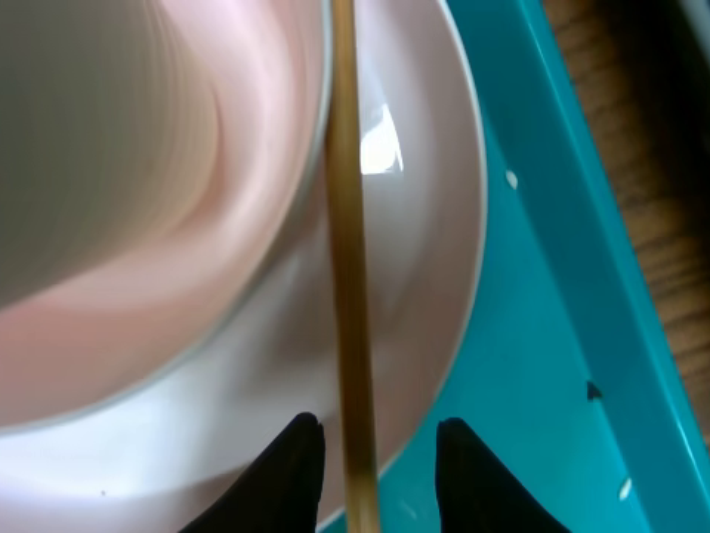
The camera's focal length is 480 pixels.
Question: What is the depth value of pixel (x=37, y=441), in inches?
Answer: 5.1

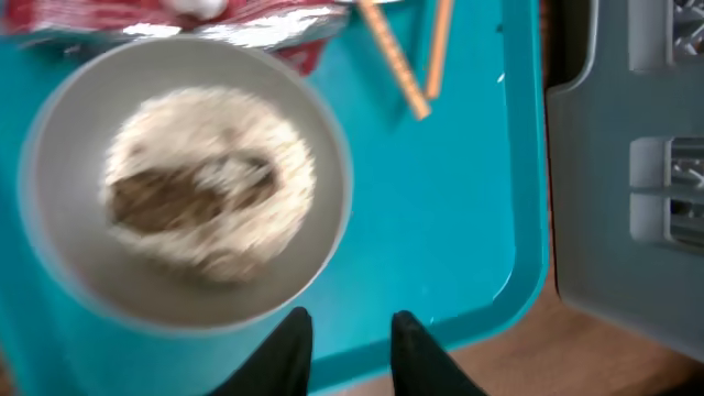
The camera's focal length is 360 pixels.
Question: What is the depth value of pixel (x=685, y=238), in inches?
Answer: 7.4

